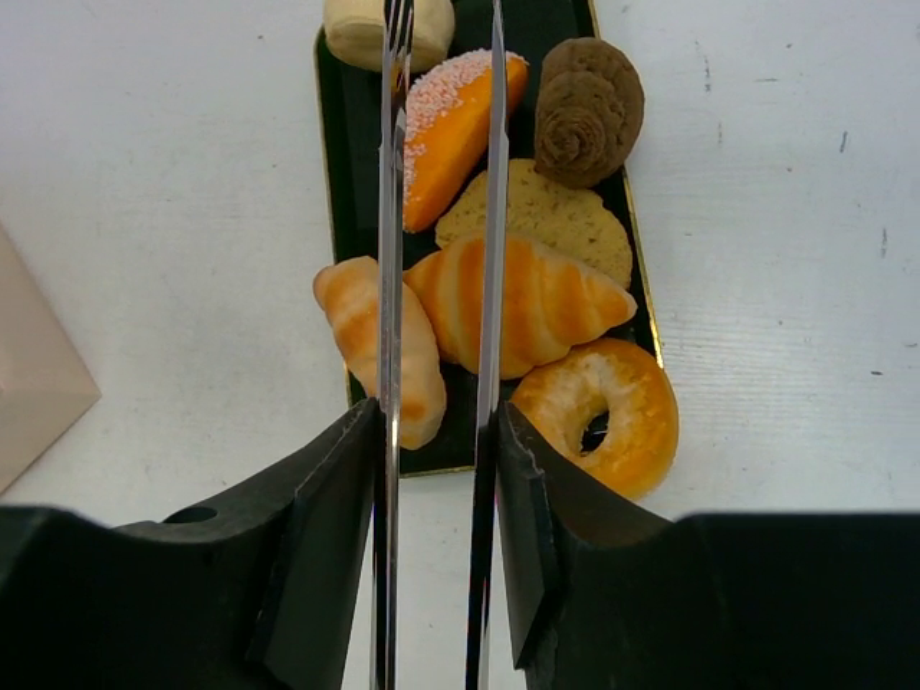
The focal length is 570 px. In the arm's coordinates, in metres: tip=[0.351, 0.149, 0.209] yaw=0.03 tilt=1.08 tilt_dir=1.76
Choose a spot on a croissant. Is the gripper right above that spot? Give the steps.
Croissant: pixel (564, 302)
Spot straight below the gripper: (545, 433)
Offset right in the picture ≈ 0.021 m
Offset up in the picture ≈ 0.059 m
Picture right, in the arm's axes = (cos(yaw), sin(yaw)) = (cos(0.03), sin(0.03)) = (1.000, 0.030)
Picture up, in the arm's axes = (-sin(yaw), cos(yaw)) = (-0.030, 1.000)
Move = offset right · picture right + offset up · picture up = 0.021 · (1.000, 0.030) + 0.059 · (-0.030, 1.000) = (0.019, 0.060) m
New position = tip + move = (0.351, 0.149) + (0.019, 0.060) = (0.370, 0.209) m
Distance to move = √(0.019² + 0.060²) = 0.063 m
Lined up (within 0.02 m)? 0.063 ≥ 0.02, so no
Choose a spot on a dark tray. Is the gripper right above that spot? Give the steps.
Dark tray: pixel (538, 25)
Spot straight below the gripper: (545, 433)
Offset right in the picture ≈ 0.004 m
Offset up in the picture ≈ 0.256 m
Picture right, in the arm's axes = (cos(yaw), sin(yaw)) = (cos(0.03), sin(0.03)) = (1.000, 0.030)
Picture up, in the arm's axes = (-sin(yaw), cos(yaw)) = (-0.030, 1.000)
Move = offset right · picture right + offset up · picture up = 0.004 · (1.000, 0.030) + 0.256 · (-0.030, 1.000) = (-0.004, 0.256) m
New position = tip + move = (0.351, 0.149) + (-0.004, 0.256) = (0.347, 0.405) m
Distance to move = √((-0.004)² + 0.256²) = 0.256 m
Lined up (within 0.02 m)? 0.256 ≥ 0.02, so no
